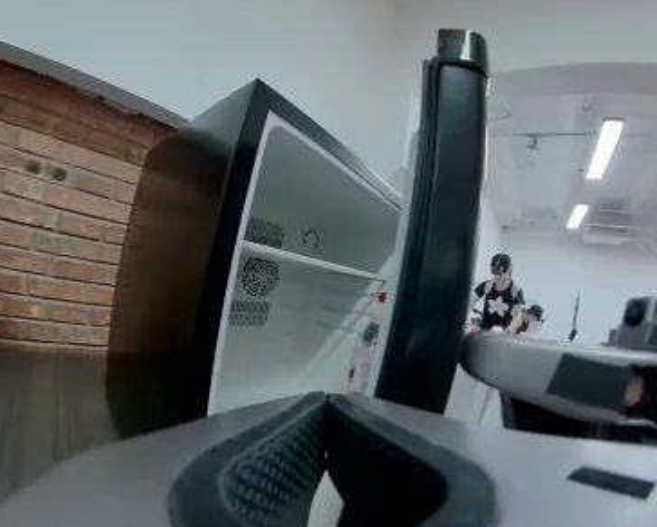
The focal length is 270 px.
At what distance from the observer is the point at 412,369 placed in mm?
116

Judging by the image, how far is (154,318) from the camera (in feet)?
0.857

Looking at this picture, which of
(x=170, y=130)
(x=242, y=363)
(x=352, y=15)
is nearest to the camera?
(x=242, y=363)

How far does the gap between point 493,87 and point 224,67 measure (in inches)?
50.84

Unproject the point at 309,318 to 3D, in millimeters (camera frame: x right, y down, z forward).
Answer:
(-44, 129, 629)

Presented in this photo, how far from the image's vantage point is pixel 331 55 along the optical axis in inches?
40.22

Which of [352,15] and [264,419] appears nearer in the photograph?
[264,419]

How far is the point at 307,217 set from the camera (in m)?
0.577

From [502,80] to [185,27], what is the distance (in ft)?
4.557

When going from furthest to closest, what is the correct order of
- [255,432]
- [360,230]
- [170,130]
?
[170,130] > [360,230] > [255,432]

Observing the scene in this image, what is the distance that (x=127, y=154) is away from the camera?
2.143 feet

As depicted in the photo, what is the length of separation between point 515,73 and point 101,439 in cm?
187.4

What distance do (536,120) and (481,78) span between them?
344.0cm

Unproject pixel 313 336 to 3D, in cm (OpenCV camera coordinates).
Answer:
(-3.6, 17.5, 63.7)

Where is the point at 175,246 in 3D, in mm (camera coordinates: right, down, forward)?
(-151, -17, 249)

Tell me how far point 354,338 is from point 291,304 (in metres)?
0.155

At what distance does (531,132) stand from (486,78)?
361.4 centimetres

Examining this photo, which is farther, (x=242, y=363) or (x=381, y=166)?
(x=381, y=166)

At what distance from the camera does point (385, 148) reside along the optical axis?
122.1cm

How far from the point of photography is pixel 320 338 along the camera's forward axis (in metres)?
0.625

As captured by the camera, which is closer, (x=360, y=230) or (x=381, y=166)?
(x=360, y=230)

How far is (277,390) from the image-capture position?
1.891 feet

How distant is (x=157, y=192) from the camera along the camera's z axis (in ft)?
1.070
